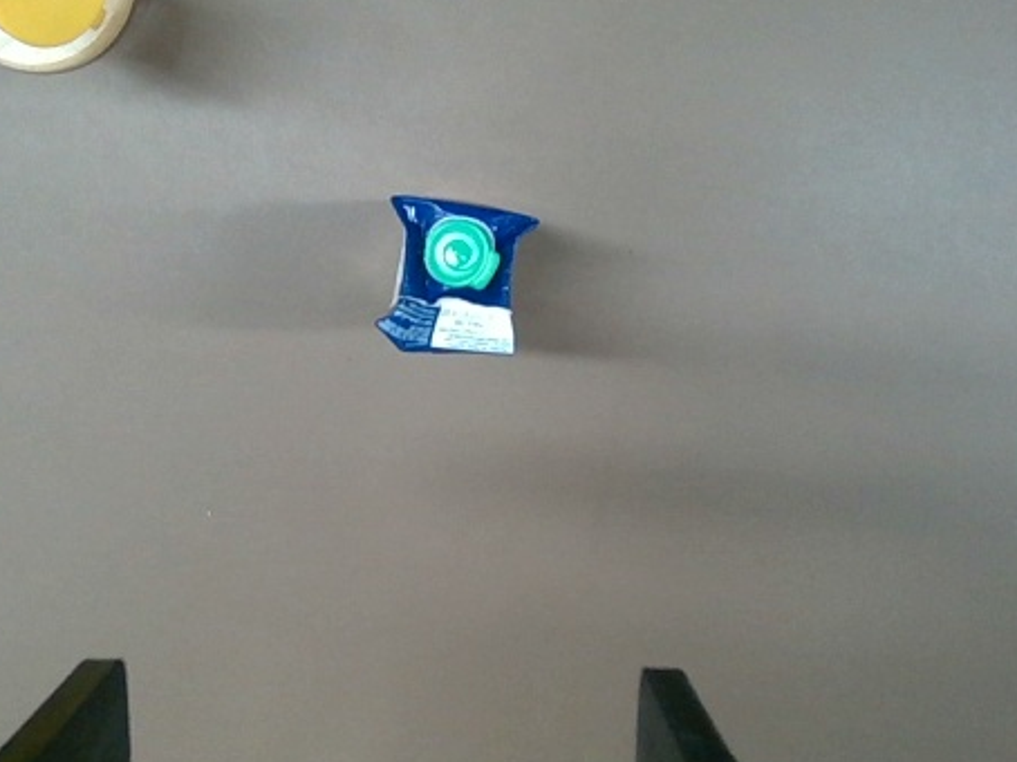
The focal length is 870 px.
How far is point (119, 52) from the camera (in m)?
0.58
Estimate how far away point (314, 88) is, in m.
0.58
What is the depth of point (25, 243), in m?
0.60
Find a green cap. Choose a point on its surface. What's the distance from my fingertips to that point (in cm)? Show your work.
Where the fingertips would meet: at (384, 716), depth: about 16.4 cm
Green cap: at (460, 256), depth: about 40.3 cm
Forward = object depth - fingertip depth = 40.3 - 16.4 = 23.9 cm
Right of the fingertips: about 2.0 cm
Down from the fingertips: about -12.3 cm
Total distance = sqrt(forward^2 + right^2 + down^2) = sqrt(23.9^2 + 2.0^2 + (-12.3)^2) = 27.0 cm
